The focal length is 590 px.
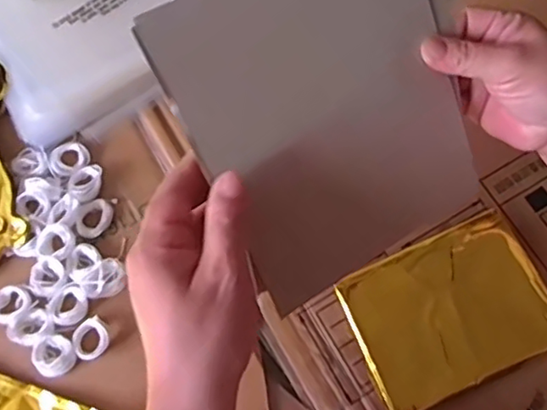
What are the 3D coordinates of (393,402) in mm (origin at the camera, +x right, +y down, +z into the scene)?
(85, 138, 418)

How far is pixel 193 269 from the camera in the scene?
29.5 cm

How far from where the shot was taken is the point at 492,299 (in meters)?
0.438

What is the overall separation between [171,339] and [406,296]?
0.210 meters

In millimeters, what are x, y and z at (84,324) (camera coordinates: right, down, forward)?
(-136, 86, 442)

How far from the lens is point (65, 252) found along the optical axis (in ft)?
1.519

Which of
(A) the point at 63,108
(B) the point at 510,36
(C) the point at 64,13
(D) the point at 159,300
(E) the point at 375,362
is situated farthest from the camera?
(C) the point at 64,13

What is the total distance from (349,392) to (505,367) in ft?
0.372

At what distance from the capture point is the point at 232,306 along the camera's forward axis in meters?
0.294

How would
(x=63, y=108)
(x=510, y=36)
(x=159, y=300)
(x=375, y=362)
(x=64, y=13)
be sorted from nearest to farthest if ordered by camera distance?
(x=159, y=300) < (x=510, y=36) < (x=375, y=362) < (x=63, y=108) < (x=64, y=13)

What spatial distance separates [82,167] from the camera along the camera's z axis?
0.490 m

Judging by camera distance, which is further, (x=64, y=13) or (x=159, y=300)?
(x=64, y=13)

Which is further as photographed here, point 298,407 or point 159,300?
point 298,407

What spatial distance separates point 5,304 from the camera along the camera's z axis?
455 millimetres

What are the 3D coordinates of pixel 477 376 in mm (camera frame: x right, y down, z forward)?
(147, 123, 424)

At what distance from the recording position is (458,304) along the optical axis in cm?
43.7

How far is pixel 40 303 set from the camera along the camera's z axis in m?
0.451

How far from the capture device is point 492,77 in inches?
13.75

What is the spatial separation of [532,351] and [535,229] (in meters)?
0.098

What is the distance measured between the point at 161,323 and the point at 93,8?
1.128 ft

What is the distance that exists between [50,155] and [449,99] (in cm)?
31.9

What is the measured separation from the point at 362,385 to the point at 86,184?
0.264m
